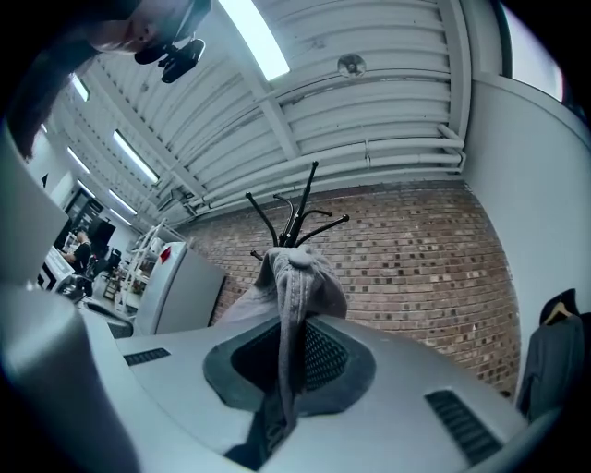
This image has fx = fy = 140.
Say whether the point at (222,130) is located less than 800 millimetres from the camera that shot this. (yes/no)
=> no
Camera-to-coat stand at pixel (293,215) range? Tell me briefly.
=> Close to 552 millimetres.
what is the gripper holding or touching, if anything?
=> looks like a grey cap
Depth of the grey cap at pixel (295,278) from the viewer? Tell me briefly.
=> That's 101 millimetres.
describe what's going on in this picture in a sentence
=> a fisheye view from a gripper in a workshop-like room, with a grey cap in front of a black coat stand and a brick wall behind.
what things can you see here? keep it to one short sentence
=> a grey cap, a black coat stand, a brick wall, ceiling lights, pipes and some clothing on a hanger.
